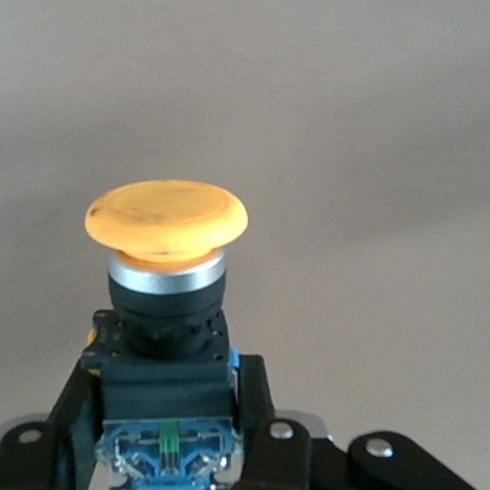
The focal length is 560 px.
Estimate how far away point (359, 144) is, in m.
0.268
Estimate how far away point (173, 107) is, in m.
0.263
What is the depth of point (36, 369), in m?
0.306
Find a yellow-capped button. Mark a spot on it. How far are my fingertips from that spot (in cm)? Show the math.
Where the fingertips would meet: pixel (171, 387), depth ≈ 16.4 cm
Yellow-capped button: pixel (165, 224), depth ≈ 12.6 cm
Ahead = object depth - fingertip depth = 12.6 - 16.4 = -3.8 cm
Right of the fingertips ≈ 0.1 cm
Down from the fingertips ≈ -5.2 cm
Distance = √(ahead² + right² + down²) = √((-3.8)² + 0.1² + (-5.2)²) = 6.4 cm
